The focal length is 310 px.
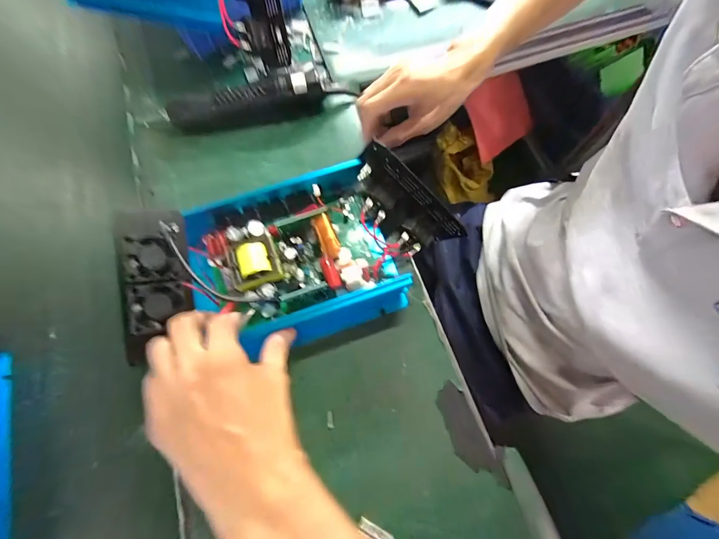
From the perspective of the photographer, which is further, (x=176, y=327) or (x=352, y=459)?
(x=352, y=459)

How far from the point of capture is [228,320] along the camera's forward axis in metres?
0.248

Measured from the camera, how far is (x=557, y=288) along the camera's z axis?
0.358 meters

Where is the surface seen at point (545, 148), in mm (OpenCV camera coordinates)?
(647, -421, 1078)

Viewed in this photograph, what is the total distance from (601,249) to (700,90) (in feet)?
0.551

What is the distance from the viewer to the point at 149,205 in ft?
1.215

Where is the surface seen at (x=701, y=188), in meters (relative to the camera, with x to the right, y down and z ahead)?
(0.212, -0.050, 0.192)

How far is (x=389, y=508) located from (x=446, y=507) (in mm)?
51

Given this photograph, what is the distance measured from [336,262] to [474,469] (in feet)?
0.768

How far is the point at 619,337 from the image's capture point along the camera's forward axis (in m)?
0.273

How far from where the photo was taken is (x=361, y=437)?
293 mm

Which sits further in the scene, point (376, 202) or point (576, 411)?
point (576, 411)

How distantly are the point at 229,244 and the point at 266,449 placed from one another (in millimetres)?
194

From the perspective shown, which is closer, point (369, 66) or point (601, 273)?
point (601, 273)

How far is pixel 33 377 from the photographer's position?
34.3cm

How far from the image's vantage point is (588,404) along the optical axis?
15.12 inches

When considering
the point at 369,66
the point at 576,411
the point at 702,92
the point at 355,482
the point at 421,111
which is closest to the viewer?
the point at 702,92

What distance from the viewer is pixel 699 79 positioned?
17.3cm

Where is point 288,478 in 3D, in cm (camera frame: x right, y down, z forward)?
(-4.0, 11.9, 17.6)

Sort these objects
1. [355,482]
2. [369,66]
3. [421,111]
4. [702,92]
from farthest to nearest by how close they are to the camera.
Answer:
[369,66] → [421,111] → [355,482] → [702,92]

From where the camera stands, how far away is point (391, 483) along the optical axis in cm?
28.3

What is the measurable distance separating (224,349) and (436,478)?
0.224m

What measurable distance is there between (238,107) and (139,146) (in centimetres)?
14.0
